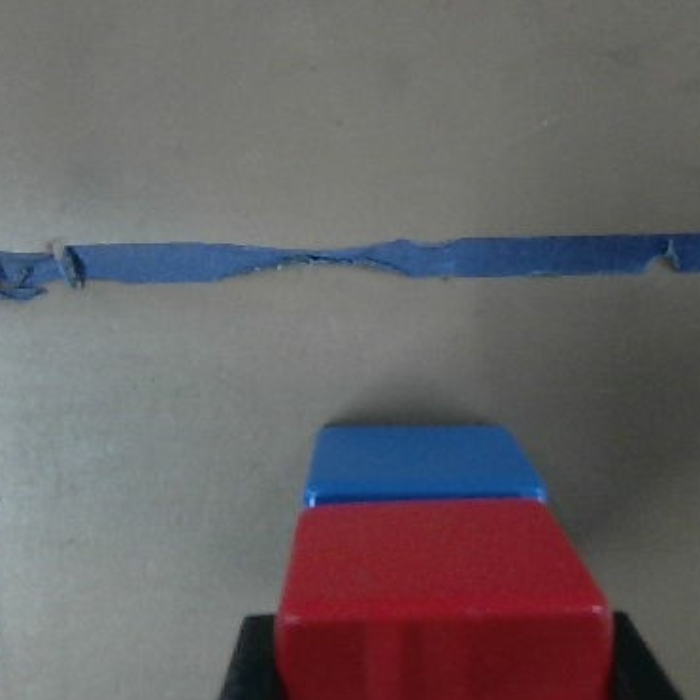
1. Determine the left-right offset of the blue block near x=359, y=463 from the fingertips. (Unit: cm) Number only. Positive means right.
-1.4
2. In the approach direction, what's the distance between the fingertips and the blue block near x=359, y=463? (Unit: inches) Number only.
1.6
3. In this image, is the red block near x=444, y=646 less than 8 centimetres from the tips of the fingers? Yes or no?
yes
